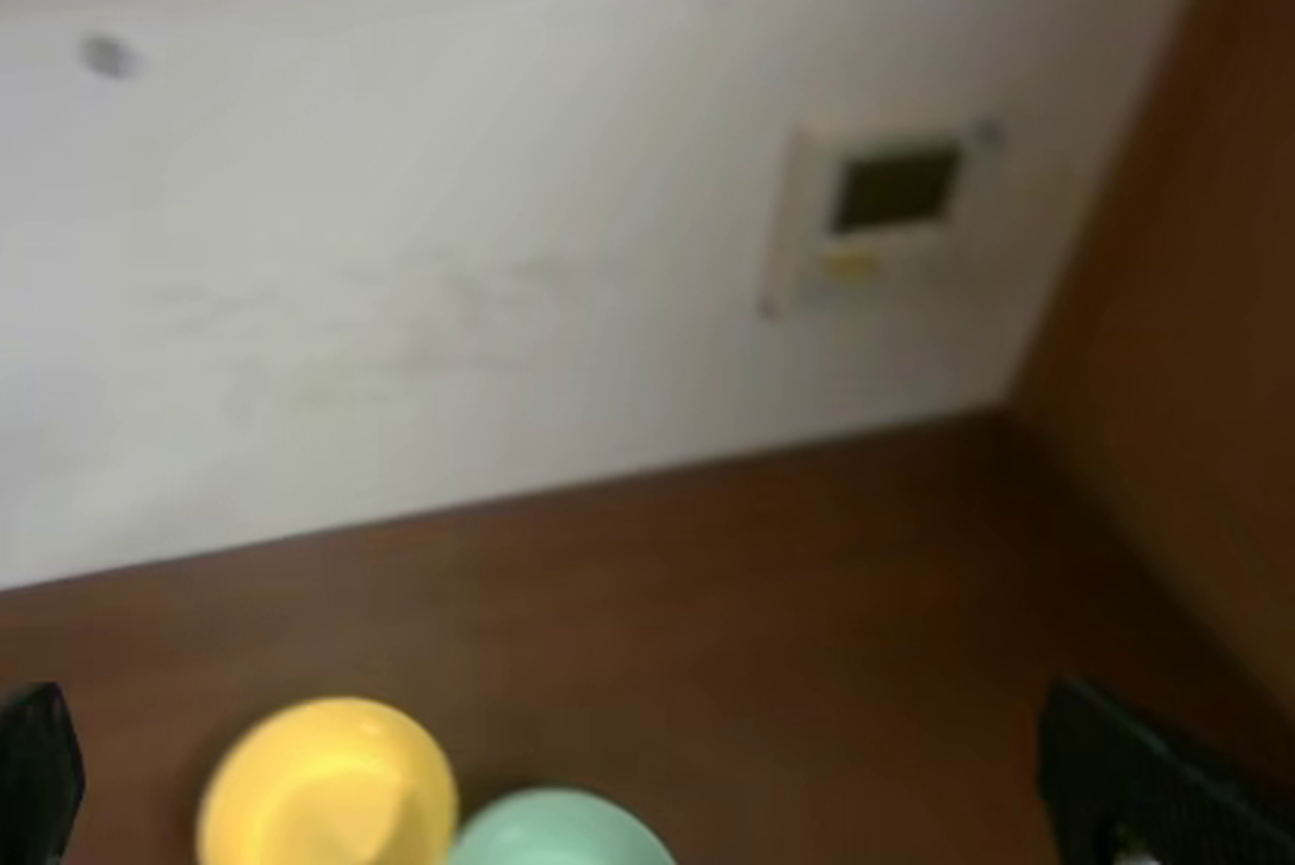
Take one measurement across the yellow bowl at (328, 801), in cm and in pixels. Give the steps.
True size ≈ 12.4 cm
Edges: (202, 808), (455, 808)
Size in pixels = 455 − 202 = 253 px
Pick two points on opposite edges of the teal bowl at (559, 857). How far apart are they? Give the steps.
True size ≈ 10.3 cm
Edges: (452, 853), (671, 853)
Size in pixels = 671 − 452 = 219 px
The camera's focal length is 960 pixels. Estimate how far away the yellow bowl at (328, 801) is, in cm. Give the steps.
Depth = focal length × true size / size in pixels = 960 × 12.4 / 253 = 47.1 cm
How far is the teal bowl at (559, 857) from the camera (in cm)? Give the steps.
Depth = focal length × true size / size in pixels = 960 × 10.3 / 219 = 45.2 cm
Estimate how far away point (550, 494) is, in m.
0.660
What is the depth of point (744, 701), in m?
0.547
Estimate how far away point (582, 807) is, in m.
0.459
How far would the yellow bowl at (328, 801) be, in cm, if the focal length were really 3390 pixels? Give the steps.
Depth = focal length × true size / size in pixels = 3390 × 12.4 / 253 = 166.2 cm
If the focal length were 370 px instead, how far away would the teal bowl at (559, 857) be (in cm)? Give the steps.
Depth = focal length × true size / size in pixels = 370 × 10.3 / 219 = 17.4 cm
